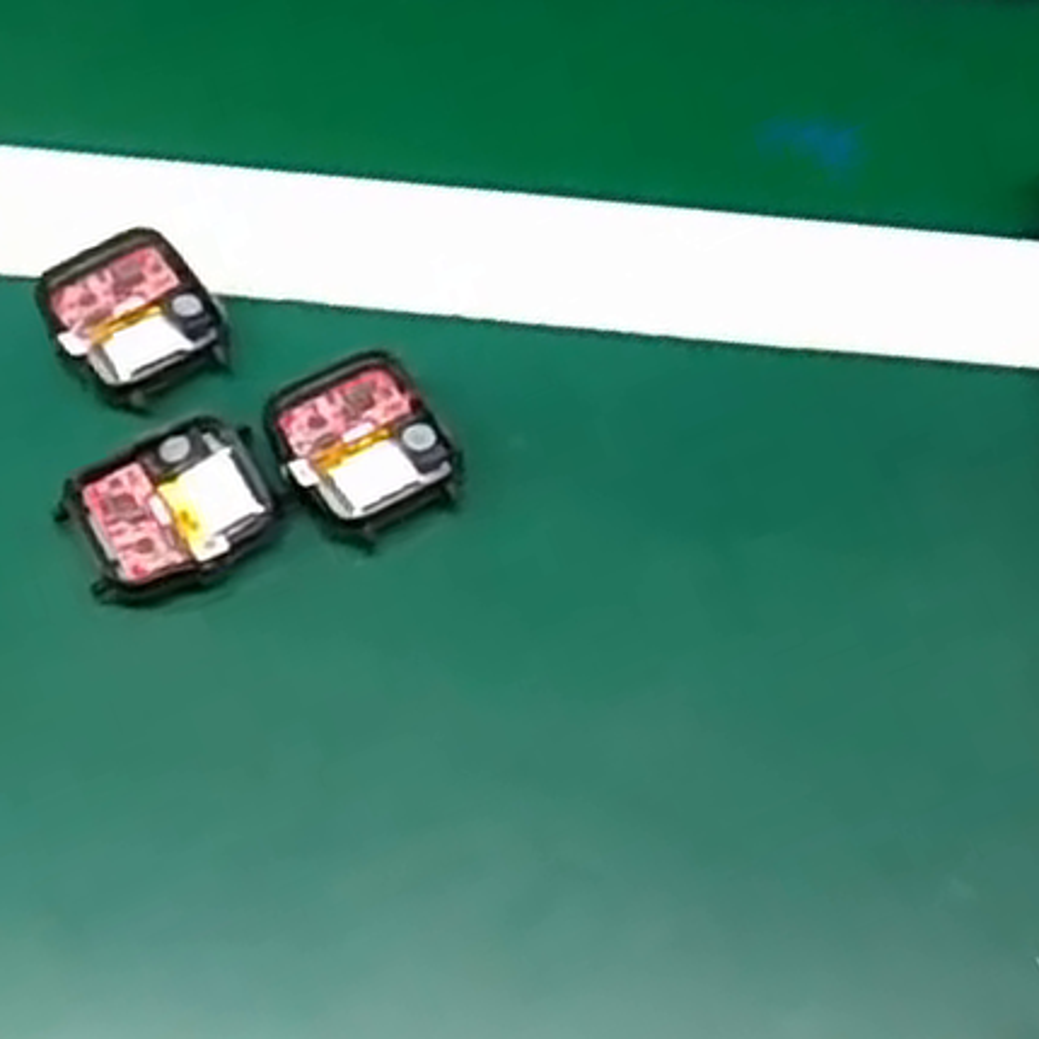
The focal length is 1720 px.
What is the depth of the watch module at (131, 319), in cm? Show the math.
Opposite edges: (67, 258), (147, 408)
Real size ≈ 4.2 cm
Apparent size = √((147 − 67)² + (408 − 258)²) = 170 px
Depth = focal length × real size ÷ apparent size = 1720 × 4.2 ÷ 170 = 42.5 cm
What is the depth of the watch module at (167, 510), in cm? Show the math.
Opposite edges: (92, 586), (275, 492)
Real size ≈ 4.8 cm
Apparent size = √((275 − 92)² + (586 − 492)²) = 206 px
Depth = focal length × real size ÷ apparent size = 1720 × 4.8 ÷ 206 = 40.1 cm
